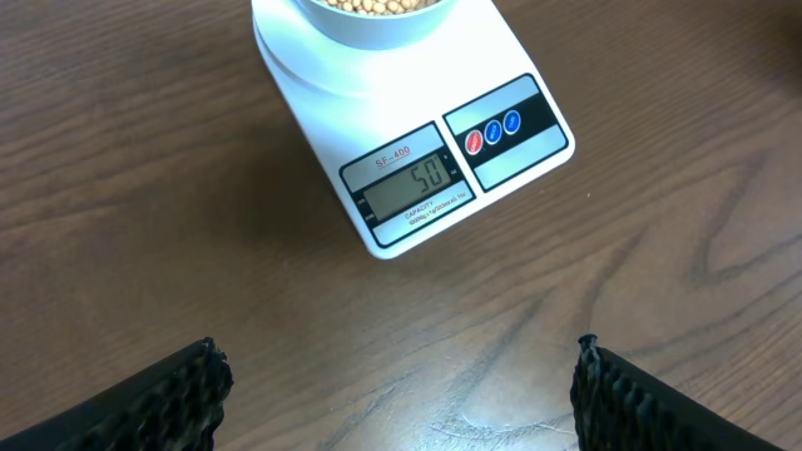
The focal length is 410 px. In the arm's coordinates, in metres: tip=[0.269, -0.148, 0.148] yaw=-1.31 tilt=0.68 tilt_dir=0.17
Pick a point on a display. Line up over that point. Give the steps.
Display: at (421, 179)
Where the gripper would land: (383, 338)
Error right in the picture ≈ 0.021 m
Error up in the picture ≈ 0.095 m
Picture right, in the arm's axes = (cos(yaw), sin(yaw)) = (cos(-1.31), sin(-1.31)) = (0.258, -0.966)
Picture up, in the arm's axes = (-sin(yaw), cos(yaw)) = (0.966, 0.258)
Move = error right × picture right + error up × picture up = 0.021 × (0.258, -0.966) + 0.095 × (0.966, 0.258) = (0.097, 0.004) m
Goal = tip + move = (0.269, -0.148) + (0.097, 0.004) = (0.366, -0.144) m
Length of the move = √(0.097² + 0.004²) = 0.097 m
Lined up to begin with (within 0.02 m)? 0.097 ≥ 0.02, so no
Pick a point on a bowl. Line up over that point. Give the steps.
Bowl: at (357, 30)
Where the gripper would land: (383, 338)
Error right in the picture ≈ -0.019 m
Error up in the picture ≈ 0.155 m
Picture right, in the arm's axes = (cos(yaw), sin(yaw)) = (cos(-1.31), sin(-1.31)) = (0.258, -0.966)
Picture up, in the arm's axes = (-sin(yaw), cos(yaw)) = (0.966, 0.258)
Move = error right × picture right + error up × picture up = -0.019 × (0.258, -0.966) + 0.155 × (0.966, 0.258) = (0.145, 0.058) m
Goal = tip + move = (0.269, -0.148) + (0.145, 0.058) = (0.414, -0.090) m
Length of the move = √(0.145² + 0.058²) = 0.156 m
Lined up to begin with (within 0.02 m)? 0.156 ≥ 0.02, so no
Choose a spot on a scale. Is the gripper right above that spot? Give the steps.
Scale: at (430, 118)
Where the gripper would land: (383, 338)
Error right in the picture ≈ 0.025 m
Error up in the picture ≈ 0.134 m
Picture right, in the arm's axes = (cos(yaw), sin(yaw)) = (cos(-1.31), sin(-1.31)) = (0.258, -0.966)
Picture up, in the arm's axes = (-sin(yaw), cos(yaw)) = (0.966, 0.258)
Move = error right × picture right + error up × picture up = 0.025 × (0.258, -0.966) + 0.134 × (0.966, 0.258) = (0.136, 0.010) m
Goal = tip + move = (0.269, -0.148) + (0.136, 0.010) = (0.405, -0.138) m
Length of the move = √(0.136² + 0.010²) = 0.136 m
Lined up (within 0.02 m)? 0.136 ≥ 0.02, so no
